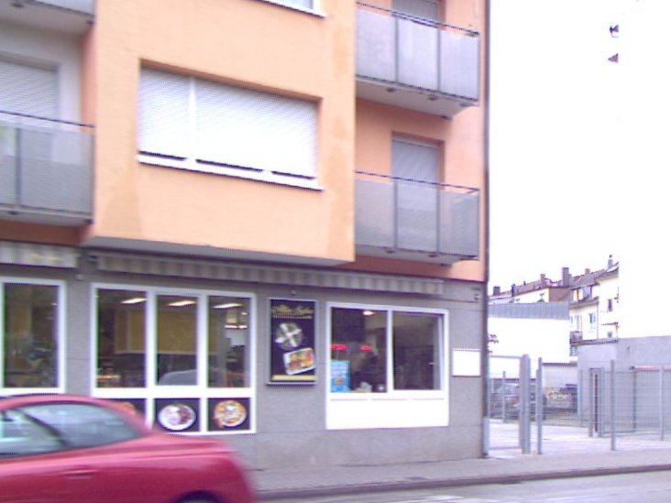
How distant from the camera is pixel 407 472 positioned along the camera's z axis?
15.4 metres

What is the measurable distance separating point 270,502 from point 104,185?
7846mm

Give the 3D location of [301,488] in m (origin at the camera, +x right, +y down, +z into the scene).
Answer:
(-0.30, 1.99, 7.79)

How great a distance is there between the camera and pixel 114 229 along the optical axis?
14322mm

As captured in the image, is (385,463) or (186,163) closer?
(186,163)

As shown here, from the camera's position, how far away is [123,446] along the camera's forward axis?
293 inches

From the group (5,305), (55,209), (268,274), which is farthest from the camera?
(5,305)

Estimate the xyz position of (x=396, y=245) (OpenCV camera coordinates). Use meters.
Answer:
(1.15, -0.10, 16.96)

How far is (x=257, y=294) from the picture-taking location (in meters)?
16.5

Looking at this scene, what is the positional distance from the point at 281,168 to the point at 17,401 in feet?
18.5

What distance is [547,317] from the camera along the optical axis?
60.7 m

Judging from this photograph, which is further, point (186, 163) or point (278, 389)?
point (278, 389)

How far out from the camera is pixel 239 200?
15394mm

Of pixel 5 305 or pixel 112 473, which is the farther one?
pixel 5 305

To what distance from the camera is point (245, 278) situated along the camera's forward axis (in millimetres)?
16459

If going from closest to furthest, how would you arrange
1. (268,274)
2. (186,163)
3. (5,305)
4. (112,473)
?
(112,473), (186,163), (268,274), (5,305)

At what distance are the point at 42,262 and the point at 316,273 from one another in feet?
15.6

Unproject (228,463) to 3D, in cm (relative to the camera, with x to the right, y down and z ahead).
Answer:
(-89, 170, 755)

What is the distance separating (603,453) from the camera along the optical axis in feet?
61.8

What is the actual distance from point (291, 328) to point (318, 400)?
1423 millimetres

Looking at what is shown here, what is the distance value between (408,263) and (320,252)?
2.72 meters

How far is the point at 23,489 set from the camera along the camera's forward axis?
6744mm

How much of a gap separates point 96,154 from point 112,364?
26.1 ft
